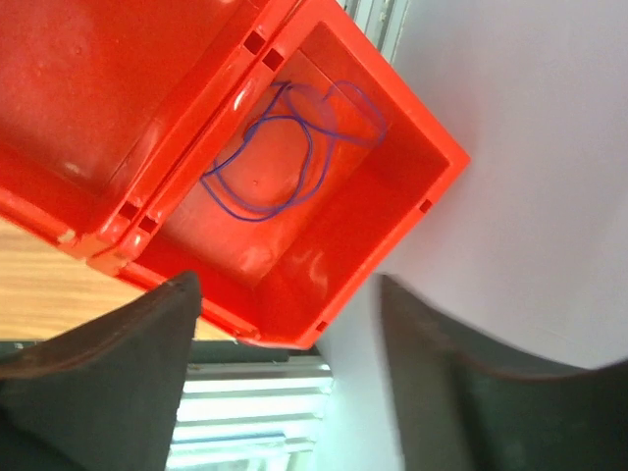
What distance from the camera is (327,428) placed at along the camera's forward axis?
1.248 ft

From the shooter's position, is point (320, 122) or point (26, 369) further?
point (320, 122)

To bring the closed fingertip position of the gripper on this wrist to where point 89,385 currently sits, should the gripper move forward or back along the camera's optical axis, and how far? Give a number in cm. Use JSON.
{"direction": "back", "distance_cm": 7.6}

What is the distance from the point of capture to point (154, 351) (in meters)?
0.103

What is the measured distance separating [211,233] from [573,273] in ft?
0.670

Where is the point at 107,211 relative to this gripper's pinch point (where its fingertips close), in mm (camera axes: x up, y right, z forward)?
(28, -85, 41)

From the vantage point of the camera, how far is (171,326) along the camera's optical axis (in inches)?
4.52

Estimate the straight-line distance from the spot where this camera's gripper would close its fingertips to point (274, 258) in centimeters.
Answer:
15.2

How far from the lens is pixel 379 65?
19.1 centimetres

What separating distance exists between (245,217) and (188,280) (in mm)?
150

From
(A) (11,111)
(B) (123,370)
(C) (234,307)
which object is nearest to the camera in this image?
(B) (123,370)

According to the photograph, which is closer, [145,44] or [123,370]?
[123,370]

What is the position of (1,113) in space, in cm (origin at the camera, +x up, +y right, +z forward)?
(6.3, -16.2, 21.2)

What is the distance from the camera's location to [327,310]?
0.240 meters

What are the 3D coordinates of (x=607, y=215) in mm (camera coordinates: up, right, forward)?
(8, 114, 165)

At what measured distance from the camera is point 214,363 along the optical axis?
13.25 inches

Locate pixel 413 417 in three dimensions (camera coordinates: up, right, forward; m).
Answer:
(-0.044, 0.024, 0.102)

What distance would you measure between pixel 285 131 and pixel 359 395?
0.688 feet

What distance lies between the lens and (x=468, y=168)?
23.9 centimetres

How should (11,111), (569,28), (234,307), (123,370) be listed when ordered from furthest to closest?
(234,307) → (11,111) → (569,28) → (123,370)

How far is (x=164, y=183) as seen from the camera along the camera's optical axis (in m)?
0.181

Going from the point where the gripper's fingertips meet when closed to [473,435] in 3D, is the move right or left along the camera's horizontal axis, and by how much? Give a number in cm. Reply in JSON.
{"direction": "right", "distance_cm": 3.5}

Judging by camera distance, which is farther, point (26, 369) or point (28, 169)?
point (28, 169)

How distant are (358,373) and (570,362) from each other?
18.6 cm

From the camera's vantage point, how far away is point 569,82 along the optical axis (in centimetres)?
18.5

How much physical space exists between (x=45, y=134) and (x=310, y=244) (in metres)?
0.166

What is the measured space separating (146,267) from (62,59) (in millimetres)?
116
